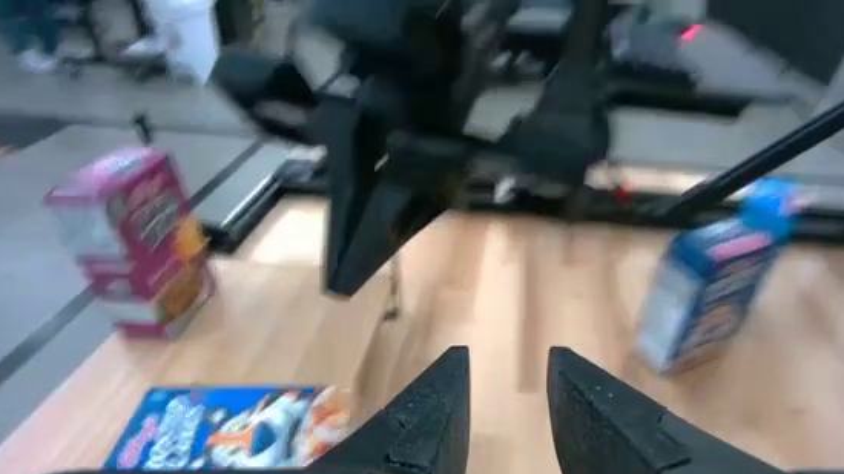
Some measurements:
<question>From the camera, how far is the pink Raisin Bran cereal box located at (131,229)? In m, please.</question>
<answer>0.321</answer>
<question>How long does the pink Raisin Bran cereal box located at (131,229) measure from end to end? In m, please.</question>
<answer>0.129</answer>
